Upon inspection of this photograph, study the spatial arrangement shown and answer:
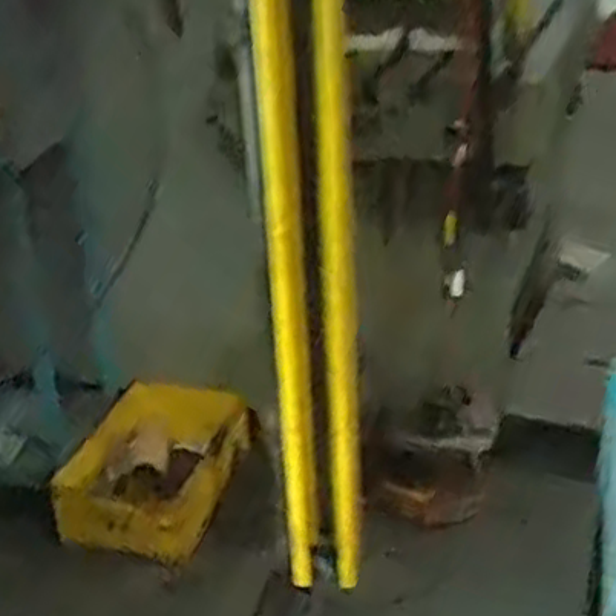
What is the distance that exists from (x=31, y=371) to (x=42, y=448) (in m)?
0.204

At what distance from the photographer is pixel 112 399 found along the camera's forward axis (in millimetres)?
2382

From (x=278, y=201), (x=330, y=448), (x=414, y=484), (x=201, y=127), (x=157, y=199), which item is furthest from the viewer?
(x=414, y=484)

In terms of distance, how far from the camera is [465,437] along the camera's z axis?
99.31 inches

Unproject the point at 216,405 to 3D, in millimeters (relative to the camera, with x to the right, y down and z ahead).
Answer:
(-211, 225, 2323)

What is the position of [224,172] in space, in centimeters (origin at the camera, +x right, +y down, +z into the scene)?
(-13.8, -22.2, 168.5)

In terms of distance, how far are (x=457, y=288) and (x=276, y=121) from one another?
1471mm

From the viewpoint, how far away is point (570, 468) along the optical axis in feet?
7.243

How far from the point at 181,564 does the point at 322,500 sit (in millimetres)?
1769

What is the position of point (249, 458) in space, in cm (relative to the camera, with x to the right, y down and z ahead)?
(-14.3, 36.6, 243.4)

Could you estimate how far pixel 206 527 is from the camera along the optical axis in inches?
96.59

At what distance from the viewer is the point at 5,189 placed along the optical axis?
204.7 cm

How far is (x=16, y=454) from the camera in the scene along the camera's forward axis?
8.068 ft

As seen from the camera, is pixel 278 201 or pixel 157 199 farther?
pixel 157 199

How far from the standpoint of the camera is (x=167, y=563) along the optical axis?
2.438 meters

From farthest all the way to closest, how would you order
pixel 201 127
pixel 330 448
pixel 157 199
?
1. pixel 157 199
2. pixel 201 127
3. pixel 330 448

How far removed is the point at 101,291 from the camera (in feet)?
7.088

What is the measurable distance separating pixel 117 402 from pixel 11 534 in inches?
15.98

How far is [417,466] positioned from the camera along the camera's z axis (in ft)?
7.333

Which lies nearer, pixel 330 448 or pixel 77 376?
pixel 330 448

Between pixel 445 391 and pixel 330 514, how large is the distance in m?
1.670

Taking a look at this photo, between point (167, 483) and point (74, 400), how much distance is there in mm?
301

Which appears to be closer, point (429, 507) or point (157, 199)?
point (157, 199)
